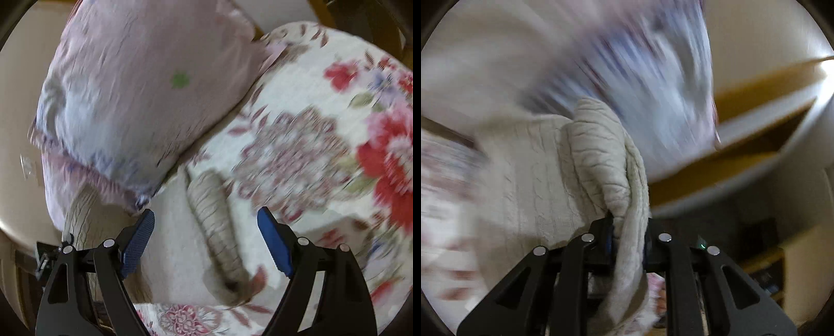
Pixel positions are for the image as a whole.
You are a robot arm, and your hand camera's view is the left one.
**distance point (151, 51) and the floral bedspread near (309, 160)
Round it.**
24 centimeters

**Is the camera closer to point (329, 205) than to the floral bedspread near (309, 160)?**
Yes

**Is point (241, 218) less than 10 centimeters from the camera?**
No

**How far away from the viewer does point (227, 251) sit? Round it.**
18 centimeters

